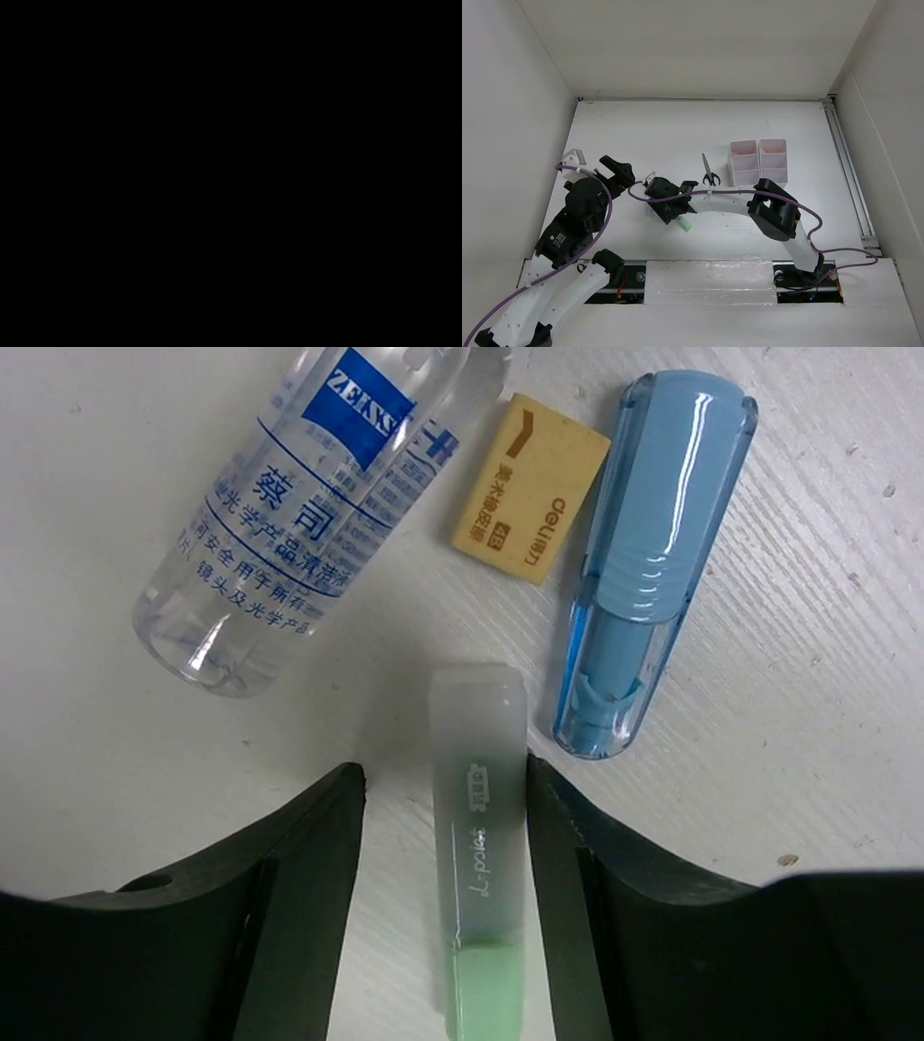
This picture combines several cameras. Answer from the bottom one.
(1) What width must the gripper clear to close on the small tan eraser at (529, 485)?
Solution: Around 2 cm
(2) Compute the depth of the small tan eraser at (529, 485) in camera coordinates.
Solution: Around 11 cm
(3) depth from camera for the green marker at (476, 840)
Solution: Around 14 cm
(4) real length of the small tan eraser at (529, 485)?
Solution: Around 3 cm
